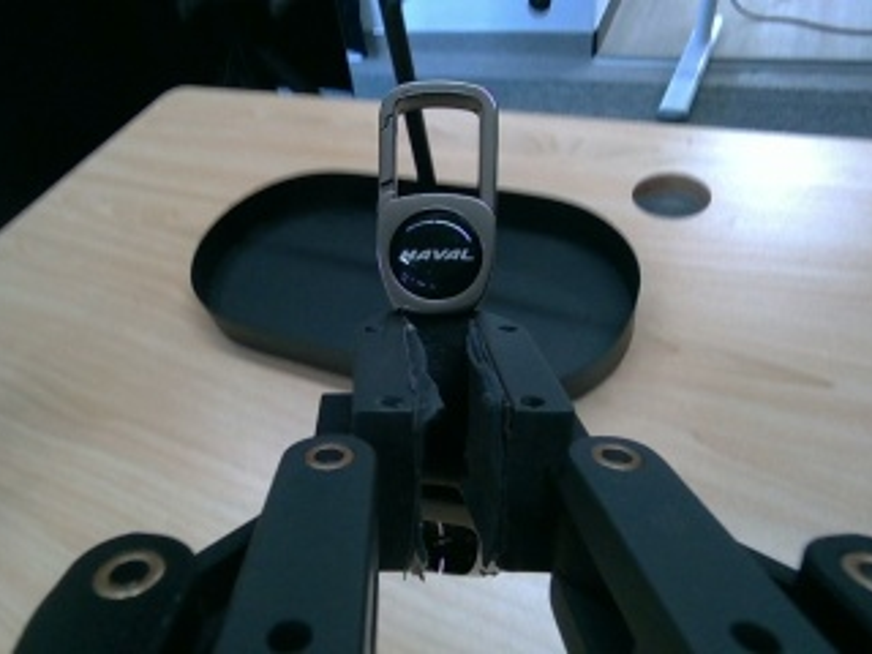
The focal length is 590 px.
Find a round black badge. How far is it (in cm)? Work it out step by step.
Pixel: (437, 252)
Edge pixels: (391, 254), (480, 254)
Span in pixels = 480 - 391 = 89 px
Physical span ≈ 1.7 cm
Depth = focal length × physical span / span in pixels = 590 × 1.7 / 89 = 11.3 cm
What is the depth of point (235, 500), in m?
0.323
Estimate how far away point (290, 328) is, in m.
0.395
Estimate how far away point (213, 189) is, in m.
0.527
